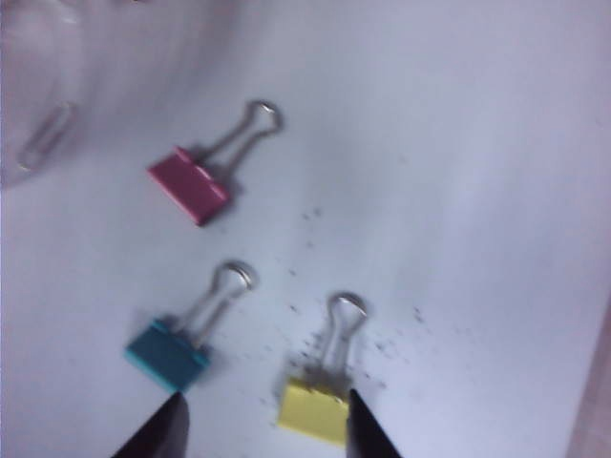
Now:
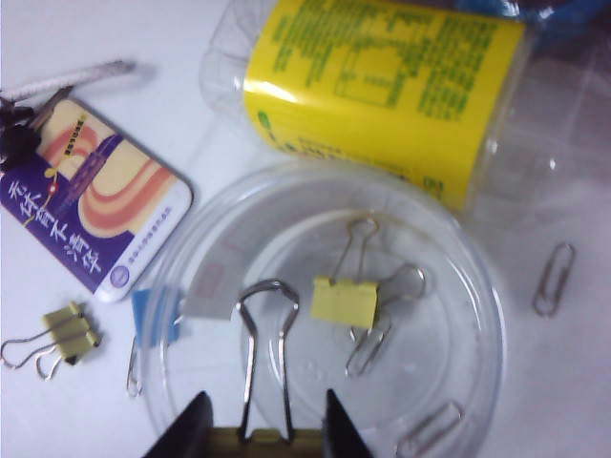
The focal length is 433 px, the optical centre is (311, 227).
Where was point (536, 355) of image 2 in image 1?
[133, 43]
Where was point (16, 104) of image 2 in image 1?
out of view
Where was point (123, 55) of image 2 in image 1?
out of view
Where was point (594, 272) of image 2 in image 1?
out of view
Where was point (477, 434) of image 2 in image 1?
[92, 129]
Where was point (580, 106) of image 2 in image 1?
out of view
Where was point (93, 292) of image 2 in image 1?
out of view
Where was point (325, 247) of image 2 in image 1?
out of view
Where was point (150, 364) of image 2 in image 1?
out of view
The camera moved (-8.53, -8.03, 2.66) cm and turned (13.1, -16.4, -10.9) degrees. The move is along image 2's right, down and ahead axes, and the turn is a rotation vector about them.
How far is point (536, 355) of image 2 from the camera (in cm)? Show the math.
Match in image 1: (133, 43)
Lens distortion: small
With the camera's turn undone = (133, 43) rotated by (-13.1, 16.4, 10.9) degrees = (297, 143)
Parallax in x = 297 - 536 = -239 px
Pixels from centre = 297 - 311 = -14 px
Depth = (focal length × move right - pixels from centre × move ahead) / parallax = (433 × (-8.53) - (-14) × 2.66) / (-239) = (-3693.49 - (-37.24)) / (-239) = -3656.25 / (-239) = 15.3 cm
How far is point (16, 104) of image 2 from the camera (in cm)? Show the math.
Match in image 1: out of view, so can't triangulate
Depth by eye ≈ 25.2 cm
